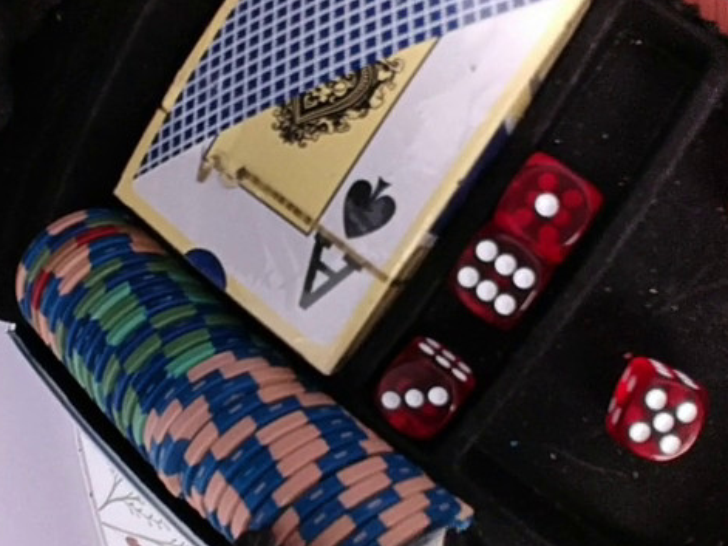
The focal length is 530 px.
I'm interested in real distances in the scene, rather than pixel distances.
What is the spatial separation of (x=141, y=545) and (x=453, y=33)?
0.19 metres

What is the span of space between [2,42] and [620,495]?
0.17 metres

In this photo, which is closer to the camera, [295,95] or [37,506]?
[295,95]

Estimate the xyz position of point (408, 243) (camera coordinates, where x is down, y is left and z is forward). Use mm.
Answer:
(-5, -8, 91)

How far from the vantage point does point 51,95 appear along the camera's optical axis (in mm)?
103

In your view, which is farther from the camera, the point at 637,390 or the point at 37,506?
the point at 37,506

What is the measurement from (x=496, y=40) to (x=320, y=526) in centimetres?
9.2

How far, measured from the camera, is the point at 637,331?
99 mm

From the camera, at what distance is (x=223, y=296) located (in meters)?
0.12

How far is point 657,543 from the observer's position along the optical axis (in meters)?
0.10

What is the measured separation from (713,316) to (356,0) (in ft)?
0.31

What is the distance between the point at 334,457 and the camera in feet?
0.31

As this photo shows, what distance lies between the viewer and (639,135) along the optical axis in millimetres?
96

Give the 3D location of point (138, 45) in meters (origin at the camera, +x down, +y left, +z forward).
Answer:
(-0.049, 0.048, 0.099)

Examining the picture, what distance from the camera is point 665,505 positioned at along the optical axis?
0.320ft

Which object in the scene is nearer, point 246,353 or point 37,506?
point 246,353

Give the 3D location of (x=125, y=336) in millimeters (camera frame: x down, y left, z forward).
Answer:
(13, 49, 101)

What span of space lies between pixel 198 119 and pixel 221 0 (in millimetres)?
28

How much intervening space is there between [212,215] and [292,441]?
0.05 metres

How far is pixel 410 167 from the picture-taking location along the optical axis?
90 mm

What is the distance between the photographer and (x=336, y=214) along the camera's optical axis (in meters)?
0.09
